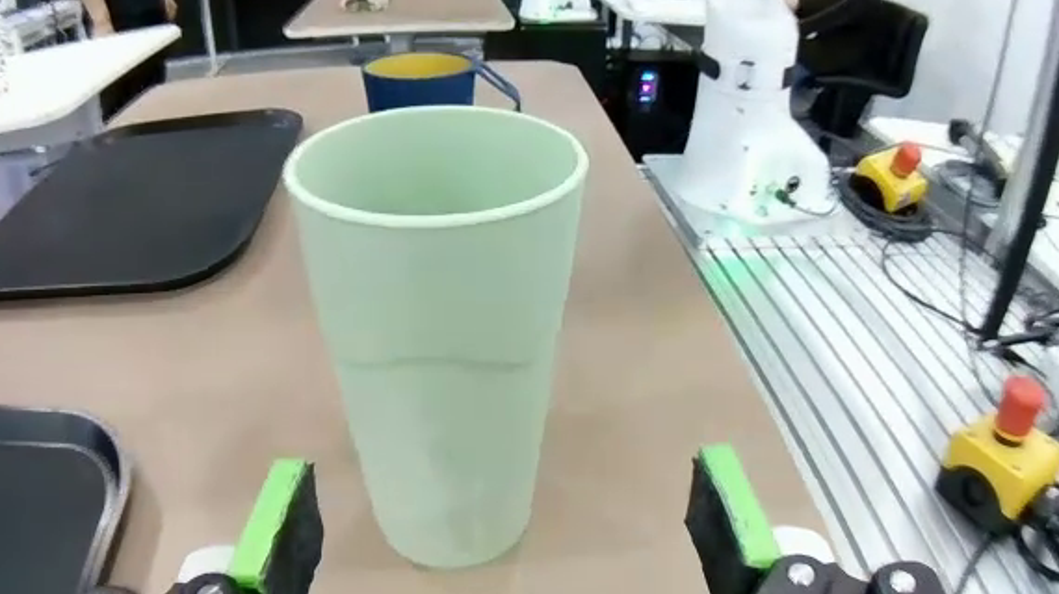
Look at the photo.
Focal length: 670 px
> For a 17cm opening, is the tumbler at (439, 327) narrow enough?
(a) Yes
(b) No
a
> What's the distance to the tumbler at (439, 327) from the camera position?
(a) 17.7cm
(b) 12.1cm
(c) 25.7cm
a
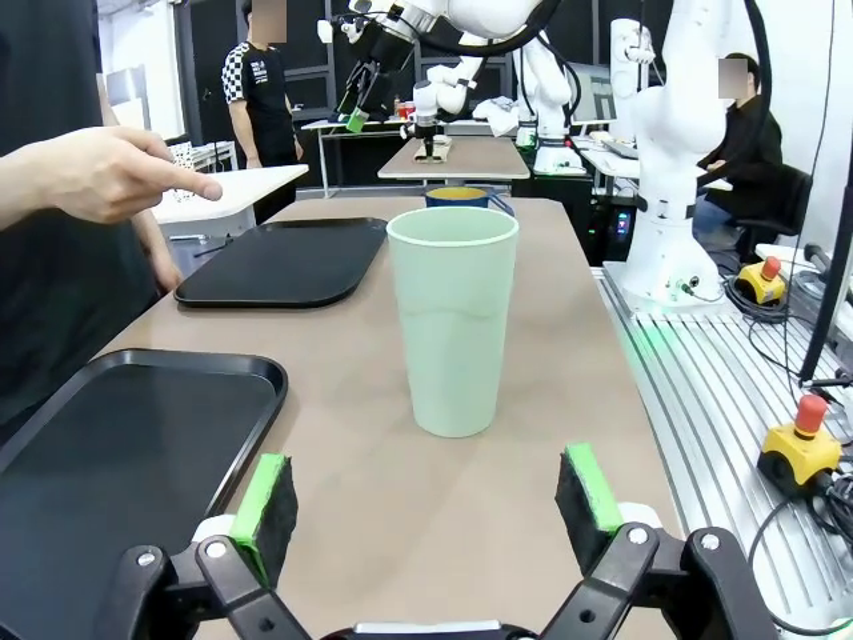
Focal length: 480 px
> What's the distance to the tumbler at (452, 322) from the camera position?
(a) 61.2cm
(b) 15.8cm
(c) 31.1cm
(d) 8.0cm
c
